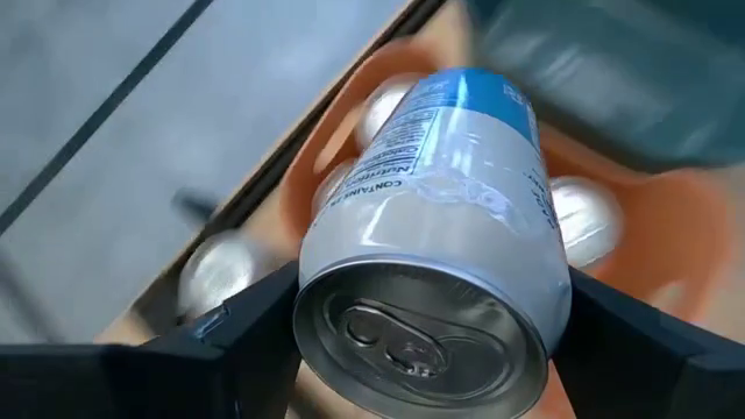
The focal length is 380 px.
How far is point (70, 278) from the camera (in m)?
1.42
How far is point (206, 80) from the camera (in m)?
1.50
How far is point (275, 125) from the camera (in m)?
1.41
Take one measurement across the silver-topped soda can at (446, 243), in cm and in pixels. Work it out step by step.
Physical size ~ 5.8 cm
Endpoints: (302, 245), (560, 242)
Apparent size = sqrt((560 - 302)**2 + (245 - 242)**2) = 258 px
